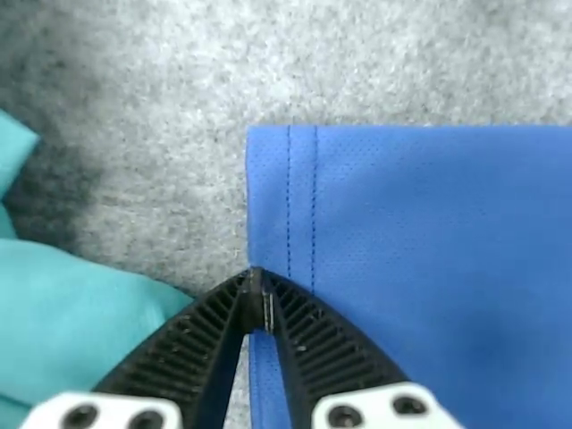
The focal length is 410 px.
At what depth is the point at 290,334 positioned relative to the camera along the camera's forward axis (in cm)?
9.3

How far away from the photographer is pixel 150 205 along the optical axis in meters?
0.121

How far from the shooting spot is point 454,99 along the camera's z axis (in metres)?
0.119

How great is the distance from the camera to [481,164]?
115 mm

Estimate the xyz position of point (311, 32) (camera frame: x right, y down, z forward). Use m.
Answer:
(0.010, -0.050, 0.115)

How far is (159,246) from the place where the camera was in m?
0.122

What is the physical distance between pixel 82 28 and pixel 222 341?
0.093 m

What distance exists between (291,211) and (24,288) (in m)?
0.068

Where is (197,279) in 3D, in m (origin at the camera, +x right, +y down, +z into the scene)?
(-0.024, 0.021, 0.124)

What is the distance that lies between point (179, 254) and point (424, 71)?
0.294ft

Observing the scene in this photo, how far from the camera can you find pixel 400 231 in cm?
11.8

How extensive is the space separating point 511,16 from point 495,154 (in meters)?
0.040

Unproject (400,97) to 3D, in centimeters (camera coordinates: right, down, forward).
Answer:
(3.6, -3.3, 11.8)

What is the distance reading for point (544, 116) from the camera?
0.120m

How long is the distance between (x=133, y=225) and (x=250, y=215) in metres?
0.035

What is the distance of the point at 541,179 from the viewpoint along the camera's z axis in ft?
0.378

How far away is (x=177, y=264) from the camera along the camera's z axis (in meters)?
0.123
